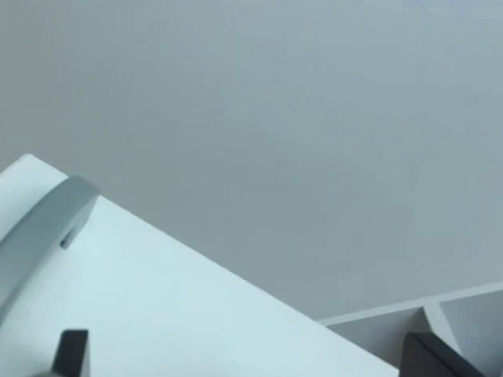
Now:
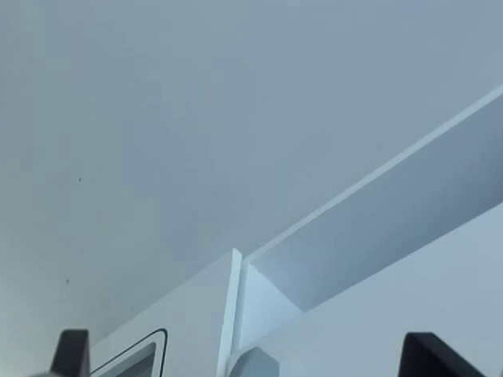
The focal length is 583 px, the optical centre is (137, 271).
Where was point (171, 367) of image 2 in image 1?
out of view
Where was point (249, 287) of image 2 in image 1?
out of view
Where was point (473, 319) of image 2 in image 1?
out of view
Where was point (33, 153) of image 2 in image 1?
out of view
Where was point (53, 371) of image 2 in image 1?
on the gripper
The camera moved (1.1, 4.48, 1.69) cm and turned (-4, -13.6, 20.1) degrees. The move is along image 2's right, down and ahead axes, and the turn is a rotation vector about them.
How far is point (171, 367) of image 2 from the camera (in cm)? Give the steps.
Match in image 1: out of view, so can't triangulate
Depth by eye ≈ 45.4 cm
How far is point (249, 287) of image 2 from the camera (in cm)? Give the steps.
Match in image 1: out of view, so can't triangulate
Depth by eye ≈ 47.0 cm
